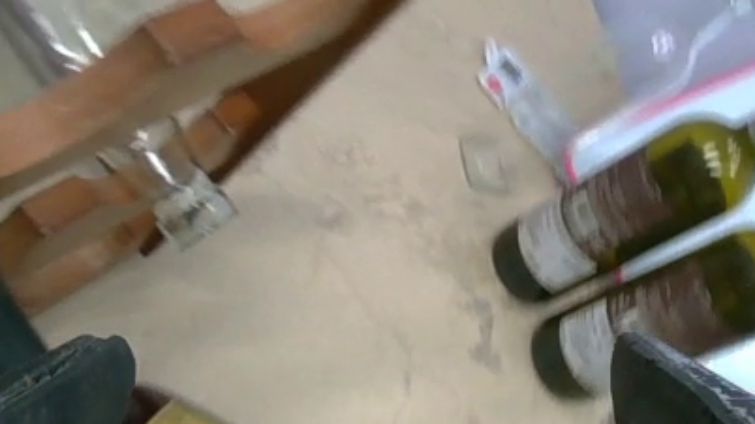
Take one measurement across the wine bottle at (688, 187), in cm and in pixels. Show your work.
Real span ~ 6.4 cm
Edges: (662, 134), (704, 219)
Span in the image = sqrt((704 - 662)**2 + (219 - 134)**2) = 95 px
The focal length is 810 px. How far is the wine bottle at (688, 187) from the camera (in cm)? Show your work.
Distance from the camera = focal length * real span / span in the image = 810 * 6.4 / 95 = 54.6 cm
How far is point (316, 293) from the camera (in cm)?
53.0
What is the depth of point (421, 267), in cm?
60.0
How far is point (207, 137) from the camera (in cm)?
34.5
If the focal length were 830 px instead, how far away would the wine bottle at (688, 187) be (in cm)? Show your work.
Distance from the camera = focal length * real span / span in the image = 830 * 6.4 / 95 = 55.9 cm
